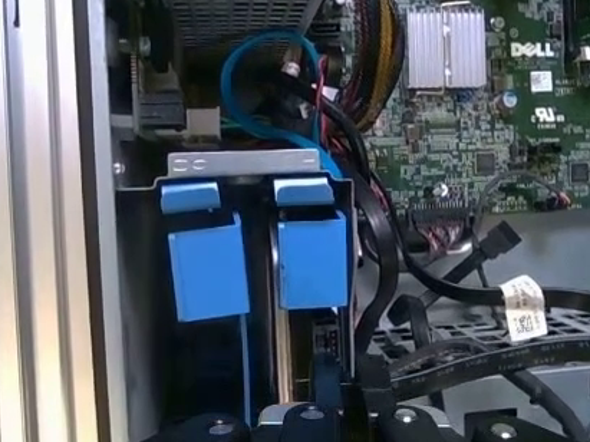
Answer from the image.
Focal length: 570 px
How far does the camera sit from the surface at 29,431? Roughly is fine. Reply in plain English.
In camera coordinates, the surface at 29,431 has a depth of 31 cm.
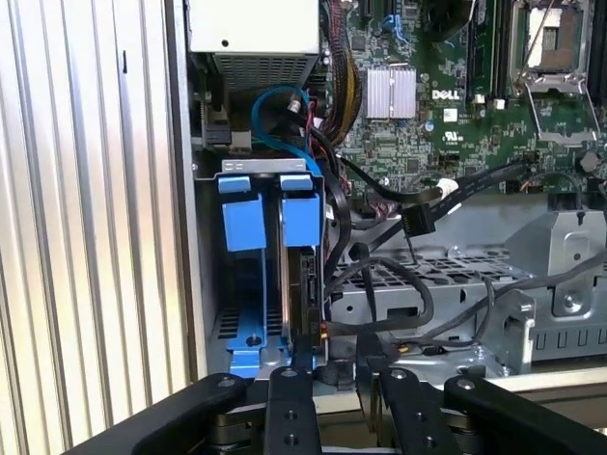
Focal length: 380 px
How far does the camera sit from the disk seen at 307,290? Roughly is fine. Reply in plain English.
In camera coordinates, the disk seen at 307,290 has a depth of 22 cm.
